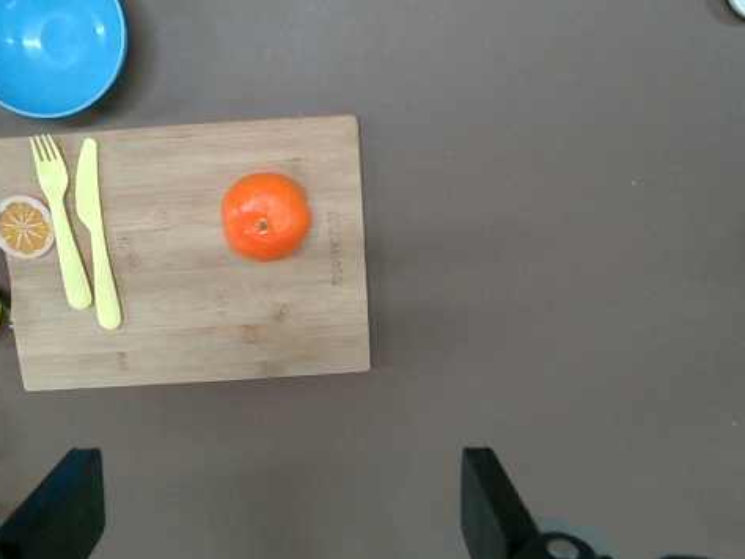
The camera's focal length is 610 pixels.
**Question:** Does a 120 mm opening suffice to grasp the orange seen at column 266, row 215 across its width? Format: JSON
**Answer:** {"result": true}

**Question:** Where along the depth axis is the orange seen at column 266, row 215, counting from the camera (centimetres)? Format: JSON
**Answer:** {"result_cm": 49.3}

